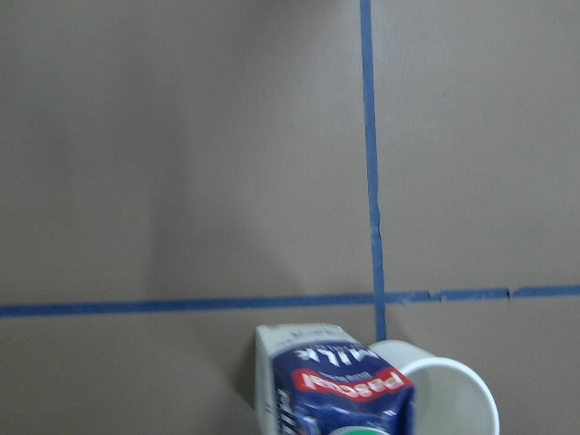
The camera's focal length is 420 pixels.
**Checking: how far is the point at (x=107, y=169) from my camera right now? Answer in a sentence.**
The depth is 14.0 inches.

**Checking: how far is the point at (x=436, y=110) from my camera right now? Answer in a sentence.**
The depth is 16.0 inches.

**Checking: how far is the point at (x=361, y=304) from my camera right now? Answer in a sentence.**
The depth is 14.9 inches.

